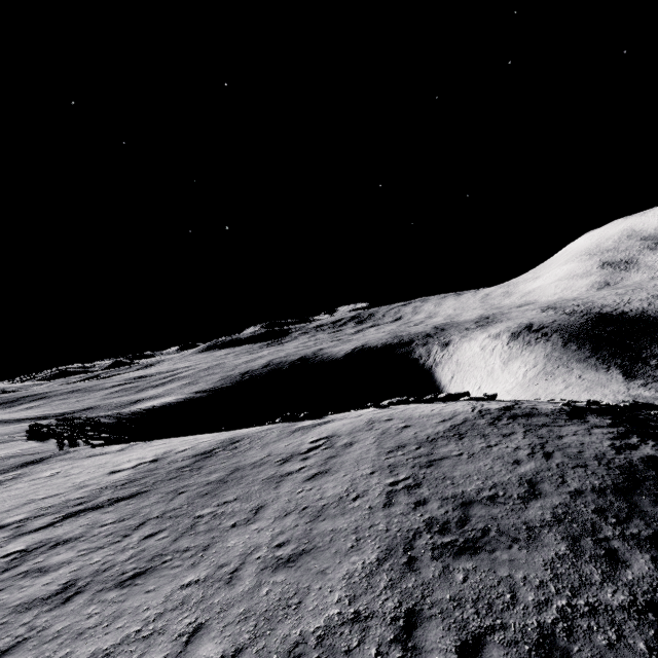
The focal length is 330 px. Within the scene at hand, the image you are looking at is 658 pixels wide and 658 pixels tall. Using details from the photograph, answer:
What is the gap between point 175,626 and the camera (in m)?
6.59

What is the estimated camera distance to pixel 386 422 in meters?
16.8

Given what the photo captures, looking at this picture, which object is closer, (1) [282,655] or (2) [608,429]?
(1) [282,655]

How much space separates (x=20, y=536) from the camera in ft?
38.5

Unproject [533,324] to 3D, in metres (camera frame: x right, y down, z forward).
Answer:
(49.12, -1.11, 79.19)

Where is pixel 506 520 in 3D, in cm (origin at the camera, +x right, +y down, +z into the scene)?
(444, 480, 823)

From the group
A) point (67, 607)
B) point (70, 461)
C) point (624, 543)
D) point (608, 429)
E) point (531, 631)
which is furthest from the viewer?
point (70, 461)

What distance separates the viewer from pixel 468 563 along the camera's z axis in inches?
277

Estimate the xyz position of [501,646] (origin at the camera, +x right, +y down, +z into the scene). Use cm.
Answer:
(277, 511, 530)

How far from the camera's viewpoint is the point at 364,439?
14.8 metres

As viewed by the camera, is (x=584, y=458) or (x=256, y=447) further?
(x=256, y=447)

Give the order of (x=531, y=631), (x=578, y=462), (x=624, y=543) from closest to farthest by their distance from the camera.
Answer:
1. (x=531, y=631)
2. (x=624, y=543)
3. (x=578, y=462)

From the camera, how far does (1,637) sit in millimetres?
7152

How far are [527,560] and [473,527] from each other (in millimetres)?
1340

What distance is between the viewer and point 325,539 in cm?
846

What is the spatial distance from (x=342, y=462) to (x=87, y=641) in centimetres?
830

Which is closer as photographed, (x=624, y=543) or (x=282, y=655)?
(x=282, y=655)

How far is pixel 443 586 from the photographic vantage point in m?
6.54

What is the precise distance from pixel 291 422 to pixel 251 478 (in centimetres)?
923

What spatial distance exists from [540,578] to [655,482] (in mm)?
5697

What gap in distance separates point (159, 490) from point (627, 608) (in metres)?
14.4

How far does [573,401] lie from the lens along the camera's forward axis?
21844 mm

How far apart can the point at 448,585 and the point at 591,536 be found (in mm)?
3669
